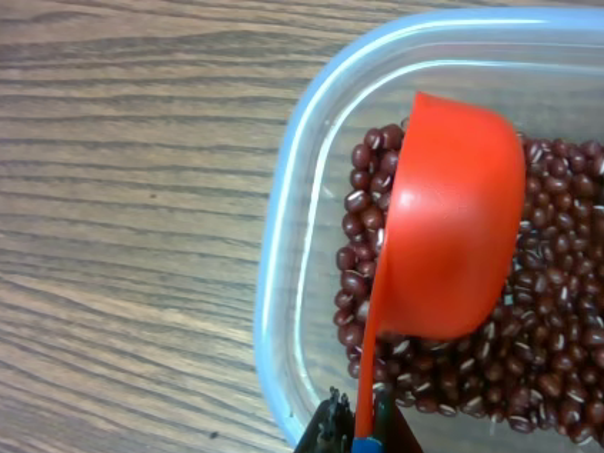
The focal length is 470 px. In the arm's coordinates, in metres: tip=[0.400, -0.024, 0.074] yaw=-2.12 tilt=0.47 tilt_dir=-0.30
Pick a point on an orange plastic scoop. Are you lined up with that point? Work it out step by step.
Orange plastic scoop: at (459, 176)
Where the gripper would land: (390, 375)
Offset right in the picture ~ 0.019 m
Offset up in the picture ~ 0.051 m
Picture right, in the arm's axes = (cos(yaw), sin(yaw)) = (cos(-2.12), sin(-2.12)) = (-0.522, -0.853)
Picture up, in the arm's axes = (-sin(yaw), cos(yaw)) = (0.853, -0.522)
Move = offset right * picture right + offset up * picture up = 0.019 * (-0.522, -0.853) + 0.051 * (0.853, -0.522) = (0.034, -0.043) m
Target = tip + move = (0.400, -0.024) + (0.034, -0.043) = (0.434, -0.067) m
Distance to move = sqrt(0.034**2 + (-0.043)**2) = 0.055 m
Lined up (within 0.02 m)? 0.055 >= 0.02, so no
